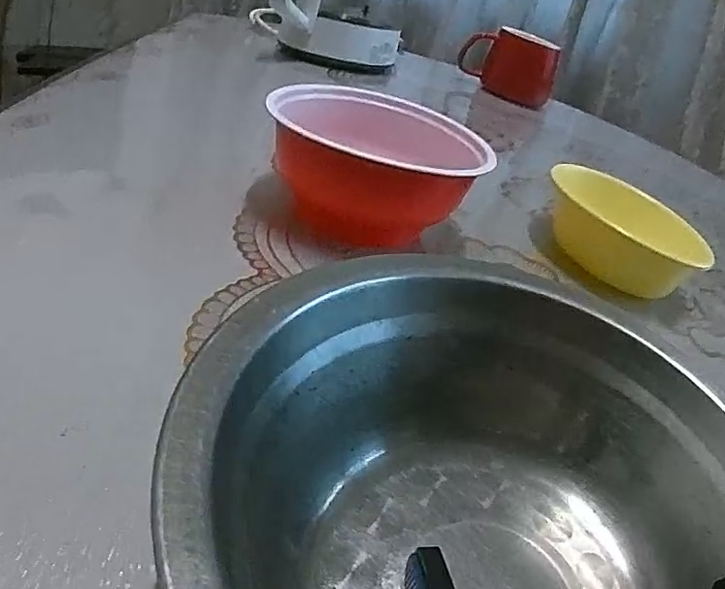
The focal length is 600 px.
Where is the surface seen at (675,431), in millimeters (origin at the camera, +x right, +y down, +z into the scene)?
(102, 40, 170)

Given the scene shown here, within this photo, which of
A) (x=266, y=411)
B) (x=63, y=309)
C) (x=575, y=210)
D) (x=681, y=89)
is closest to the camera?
(x=266, y=411)

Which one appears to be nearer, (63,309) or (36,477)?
(36,477)

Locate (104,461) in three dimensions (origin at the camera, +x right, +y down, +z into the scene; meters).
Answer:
(-0.073, 0.045, 0.151)

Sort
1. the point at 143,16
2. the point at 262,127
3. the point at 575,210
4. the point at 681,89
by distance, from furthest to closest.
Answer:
the point at 143,16
the point at 681,89
the point at 262,127
the point at 575,210

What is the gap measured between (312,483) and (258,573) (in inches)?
1.47

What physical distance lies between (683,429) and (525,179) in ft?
1.029

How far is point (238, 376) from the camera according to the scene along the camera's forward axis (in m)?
0.116

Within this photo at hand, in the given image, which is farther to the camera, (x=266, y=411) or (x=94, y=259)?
(x=94, y=259)

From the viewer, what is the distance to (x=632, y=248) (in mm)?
303

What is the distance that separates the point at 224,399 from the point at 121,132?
0.960 ft

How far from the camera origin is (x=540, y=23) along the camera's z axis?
5.502 ft

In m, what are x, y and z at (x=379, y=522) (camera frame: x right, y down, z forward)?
(0.005, 0.062, 0.154)

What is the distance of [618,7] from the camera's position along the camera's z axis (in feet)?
5.241

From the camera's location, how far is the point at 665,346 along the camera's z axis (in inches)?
7.03

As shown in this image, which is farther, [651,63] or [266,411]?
[651,63]

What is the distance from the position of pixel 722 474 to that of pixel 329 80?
1.627 ft

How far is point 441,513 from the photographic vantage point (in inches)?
6.34

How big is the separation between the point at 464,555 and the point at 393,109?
257 mm

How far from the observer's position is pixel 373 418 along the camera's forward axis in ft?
0.539

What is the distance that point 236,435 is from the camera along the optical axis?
114 mm

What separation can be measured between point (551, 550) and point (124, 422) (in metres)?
0.134

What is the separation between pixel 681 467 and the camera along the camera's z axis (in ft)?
0.543
